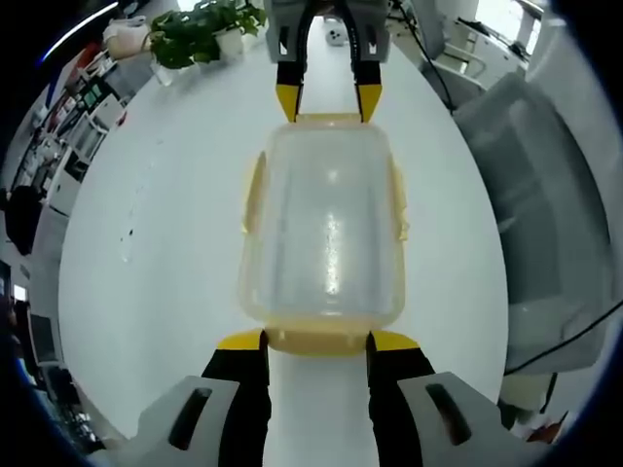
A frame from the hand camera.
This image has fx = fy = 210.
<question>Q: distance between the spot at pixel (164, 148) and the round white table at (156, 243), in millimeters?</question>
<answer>220 mm</answer>
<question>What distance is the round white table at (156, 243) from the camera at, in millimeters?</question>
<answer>247 mm</answer>
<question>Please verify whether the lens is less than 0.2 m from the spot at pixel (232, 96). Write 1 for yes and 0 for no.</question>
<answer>0</answer>
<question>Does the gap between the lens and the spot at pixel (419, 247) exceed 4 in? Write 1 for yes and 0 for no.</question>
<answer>1</answer>
